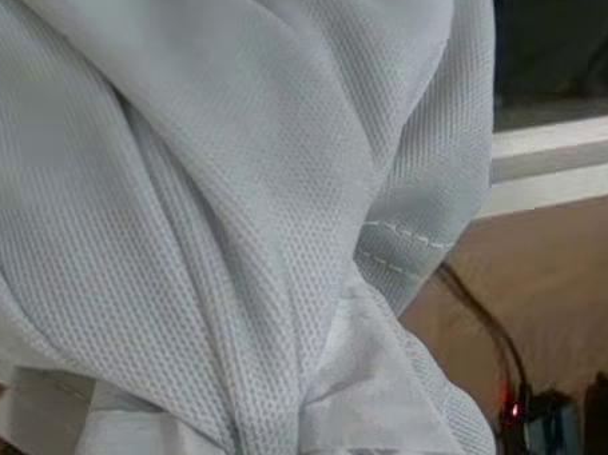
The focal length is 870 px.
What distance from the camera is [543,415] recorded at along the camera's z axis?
53.32 inches

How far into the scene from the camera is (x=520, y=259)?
1.31 metres

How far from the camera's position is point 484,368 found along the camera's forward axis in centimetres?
130.0

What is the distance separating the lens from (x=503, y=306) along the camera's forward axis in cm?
130.7

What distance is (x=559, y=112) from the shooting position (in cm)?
67.0
